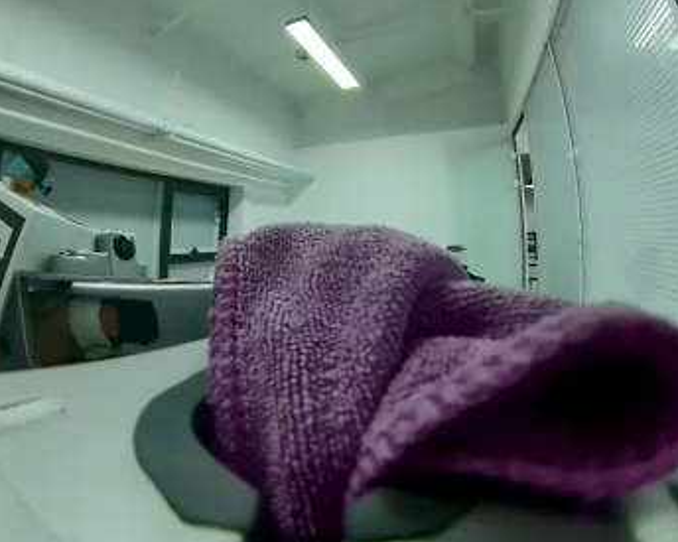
farther target (the spot at pixel 142,138, the spot at pixel 184,227): The spot at pixel 184,227.
measured depth of the spot at pixel 194,22: 2.09 metres.
dist the spot at pixel 243,58 to the spot at pixel 554,265: 3.85 metres.
camera-nearest of the spot at pixel 554,265 and the spot at pixel 247,135: The spot at pixel 554,265.
